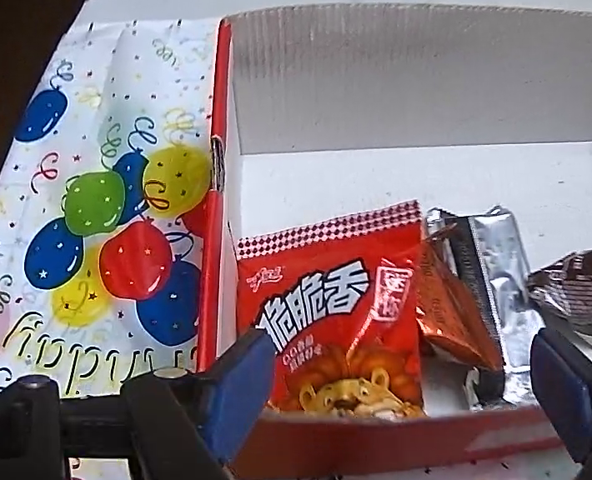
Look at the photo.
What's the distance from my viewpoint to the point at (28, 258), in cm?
Around 36 cm.
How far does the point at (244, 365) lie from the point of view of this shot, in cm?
It's about 13 cm away.
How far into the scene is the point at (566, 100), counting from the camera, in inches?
It's about 14 in away.
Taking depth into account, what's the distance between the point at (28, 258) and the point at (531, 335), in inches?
approx 12 in
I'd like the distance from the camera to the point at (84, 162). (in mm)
Roughly 399 mm from the viewpoint.
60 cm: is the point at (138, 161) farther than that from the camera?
no
